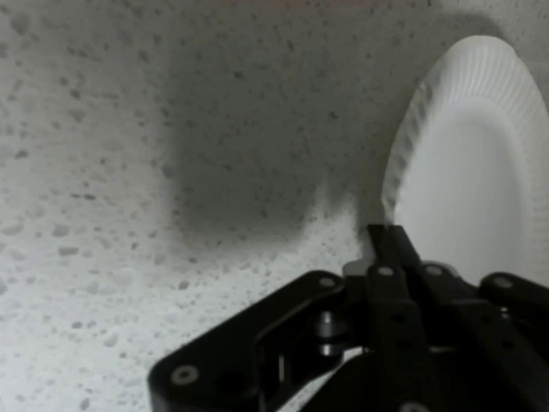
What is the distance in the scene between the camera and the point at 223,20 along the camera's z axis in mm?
128

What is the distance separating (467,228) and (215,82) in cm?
17.1

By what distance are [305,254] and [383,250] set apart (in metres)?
0.03

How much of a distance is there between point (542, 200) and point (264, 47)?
22.9 centimetres

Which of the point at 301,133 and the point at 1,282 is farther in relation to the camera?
the point at 301,133

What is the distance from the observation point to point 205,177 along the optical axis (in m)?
0.13

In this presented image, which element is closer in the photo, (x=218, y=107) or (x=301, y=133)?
(x=218, y=107)

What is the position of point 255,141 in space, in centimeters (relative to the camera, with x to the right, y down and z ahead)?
(-0.6, -2.1, 14.0)

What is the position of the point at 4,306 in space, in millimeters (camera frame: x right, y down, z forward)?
(-61, 23, 100)

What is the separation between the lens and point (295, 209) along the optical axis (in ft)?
0.50

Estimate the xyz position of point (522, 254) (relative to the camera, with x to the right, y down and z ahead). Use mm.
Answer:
(166, 32, 269)

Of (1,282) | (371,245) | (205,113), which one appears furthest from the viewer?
(371,245)

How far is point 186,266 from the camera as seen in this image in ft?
0.42

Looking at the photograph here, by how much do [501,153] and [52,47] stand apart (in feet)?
0.77

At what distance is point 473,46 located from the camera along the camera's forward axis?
0.20m

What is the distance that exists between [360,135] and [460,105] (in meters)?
0.07

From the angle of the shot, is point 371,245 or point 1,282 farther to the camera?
point 371,245

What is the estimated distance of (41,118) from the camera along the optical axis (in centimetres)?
10.1

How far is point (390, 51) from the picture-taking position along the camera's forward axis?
0.18 metres

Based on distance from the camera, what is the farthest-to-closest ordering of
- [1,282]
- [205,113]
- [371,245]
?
[371,245] → [205,113] → [1,282]

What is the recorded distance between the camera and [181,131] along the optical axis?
0.403ft

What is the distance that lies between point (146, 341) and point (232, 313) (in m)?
0.03

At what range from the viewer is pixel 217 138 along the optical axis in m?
0.13
